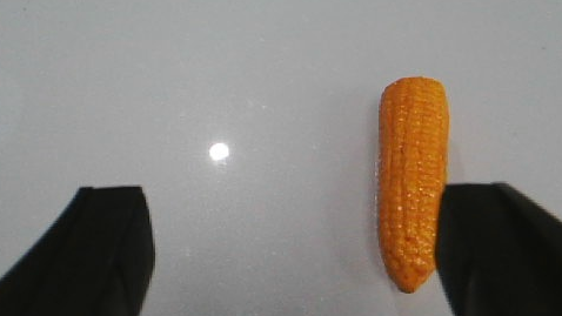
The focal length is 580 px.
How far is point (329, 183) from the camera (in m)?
0.379
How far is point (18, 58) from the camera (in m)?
0.467
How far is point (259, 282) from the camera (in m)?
0.342
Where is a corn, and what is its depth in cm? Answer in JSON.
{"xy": [413, 103], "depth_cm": 36.1}
